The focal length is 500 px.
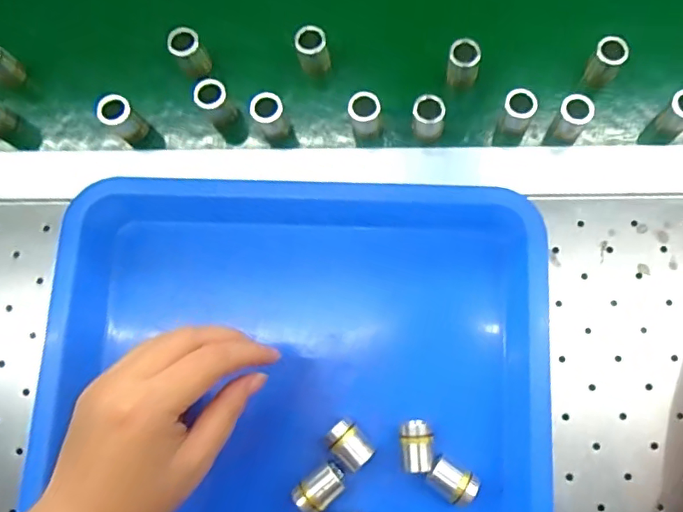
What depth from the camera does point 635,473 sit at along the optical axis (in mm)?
310

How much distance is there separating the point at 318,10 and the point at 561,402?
1.239 feet

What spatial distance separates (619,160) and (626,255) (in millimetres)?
88

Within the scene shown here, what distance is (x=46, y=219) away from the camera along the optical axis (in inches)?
15.97

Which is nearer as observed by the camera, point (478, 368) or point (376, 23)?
point (478, 368)

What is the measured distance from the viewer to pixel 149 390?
0.244m

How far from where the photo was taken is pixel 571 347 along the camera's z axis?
335 millimetres

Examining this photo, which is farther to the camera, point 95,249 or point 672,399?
point 95,249

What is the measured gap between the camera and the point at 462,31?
18.57 inches

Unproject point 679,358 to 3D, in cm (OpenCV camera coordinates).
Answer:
(23.6, 7.2, 32.2)

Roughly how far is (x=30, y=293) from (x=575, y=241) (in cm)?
39.3

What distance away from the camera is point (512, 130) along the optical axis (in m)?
0.372

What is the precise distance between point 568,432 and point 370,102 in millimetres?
270

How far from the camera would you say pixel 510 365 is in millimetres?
330

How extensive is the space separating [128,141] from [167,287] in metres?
0.118

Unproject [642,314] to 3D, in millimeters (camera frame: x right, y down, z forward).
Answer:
(215, 42, 333)

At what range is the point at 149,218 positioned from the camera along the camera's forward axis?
38.8cm

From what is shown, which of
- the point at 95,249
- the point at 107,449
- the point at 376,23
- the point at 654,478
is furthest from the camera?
the point at 376,23

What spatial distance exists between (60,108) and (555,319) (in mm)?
409

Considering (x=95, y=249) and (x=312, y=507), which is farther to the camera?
(x=95, y=249)

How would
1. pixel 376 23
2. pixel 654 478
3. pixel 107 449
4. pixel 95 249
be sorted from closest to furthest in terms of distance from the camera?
pixel 107 449 → pixel 654 478 → pixel 95 249 → pixel 376 23

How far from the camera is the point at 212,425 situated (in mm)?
262

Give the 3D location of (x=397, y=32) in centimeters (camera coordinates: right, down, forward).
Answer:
(5.3, -20.0, 45.8)
